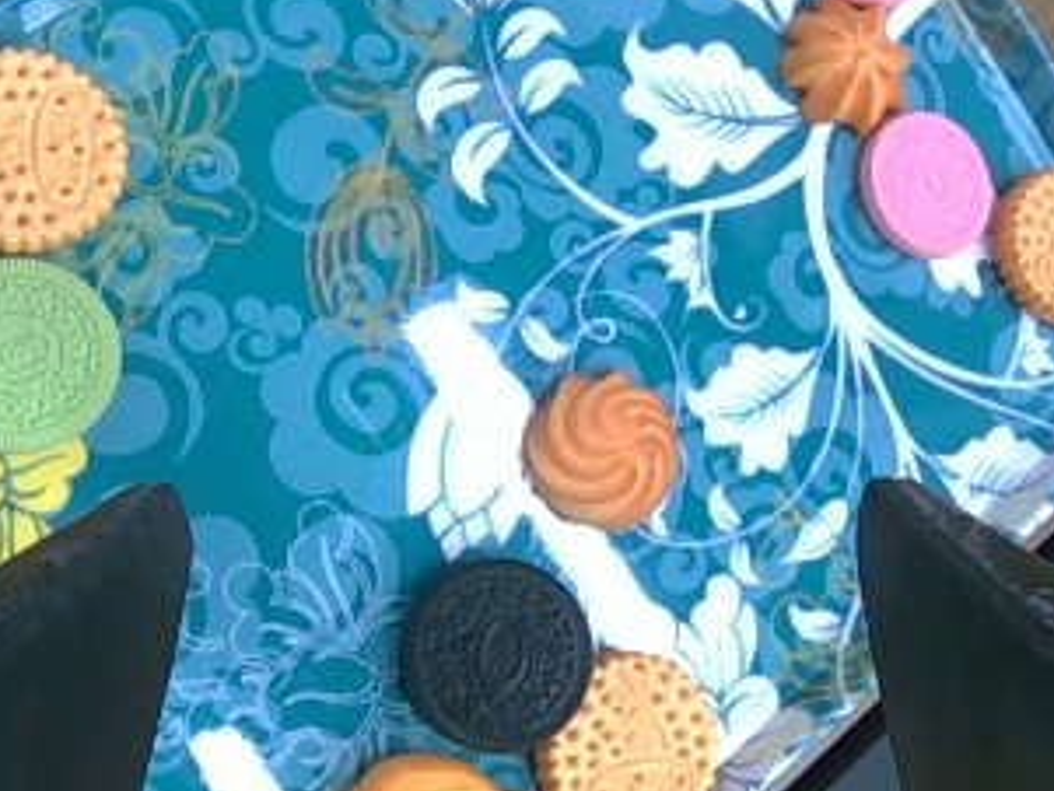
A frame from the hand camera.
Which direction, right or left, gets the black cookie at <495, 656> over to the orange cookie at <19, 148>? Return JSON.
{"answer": "left"}

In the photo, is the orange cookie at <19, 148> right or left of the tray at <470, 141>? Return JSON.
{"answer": "left"}

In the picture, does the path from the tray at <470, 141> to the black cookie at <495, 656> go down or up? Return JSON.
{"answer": "down"}

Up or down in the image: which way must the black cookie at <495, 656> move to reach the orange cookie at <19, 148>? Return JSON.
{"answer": "up"}

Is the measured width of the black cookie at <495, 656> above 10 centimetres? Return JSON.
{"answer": false}

